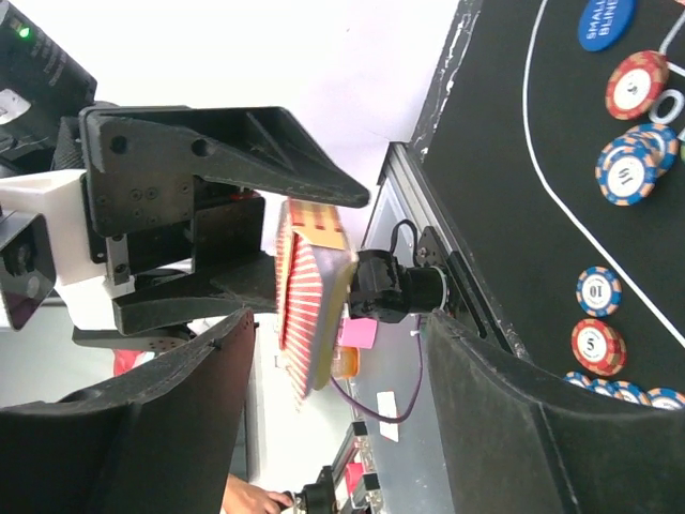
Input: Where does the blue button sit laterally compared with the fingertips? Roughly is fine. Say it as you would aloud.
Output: right: two hundred eight millimetres
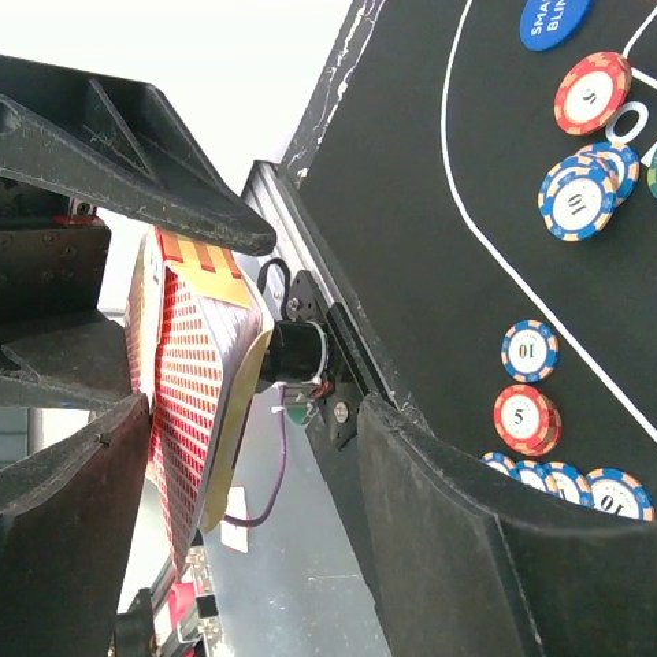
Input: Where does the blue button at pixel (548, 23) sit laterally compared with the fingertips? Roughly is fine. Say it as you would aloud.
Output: right: one hundred eighty-six millimetres
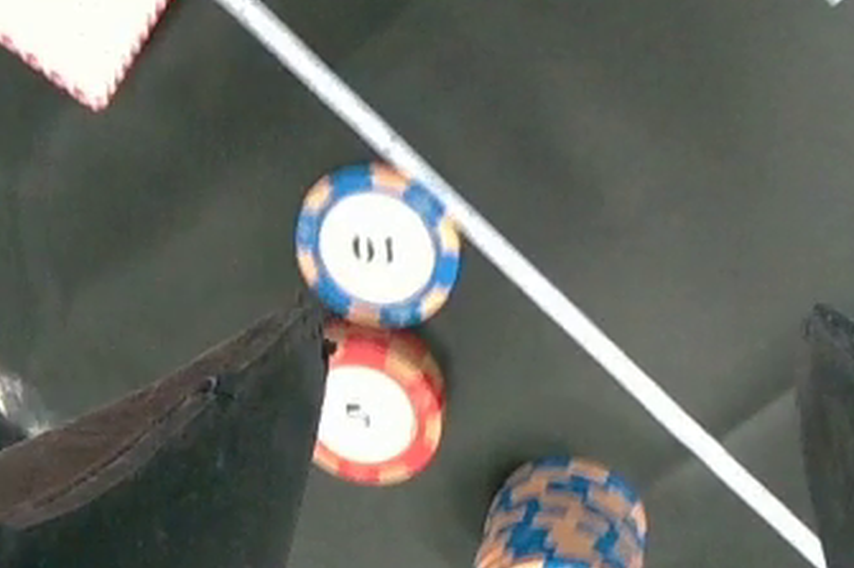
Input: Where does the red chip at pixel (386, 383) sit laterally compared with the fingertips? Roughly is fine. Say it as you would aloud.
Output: left: forty-one millimetres
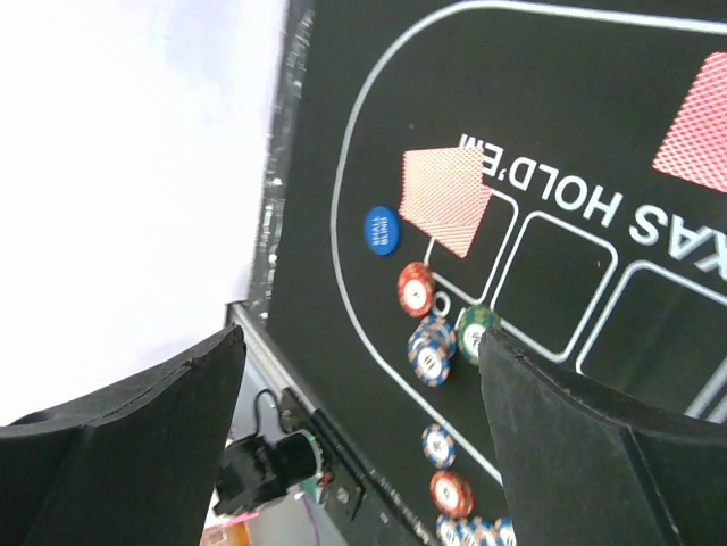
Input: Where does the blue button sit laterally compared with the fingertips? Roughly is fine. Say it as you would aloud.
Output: right: nineteen millimetres
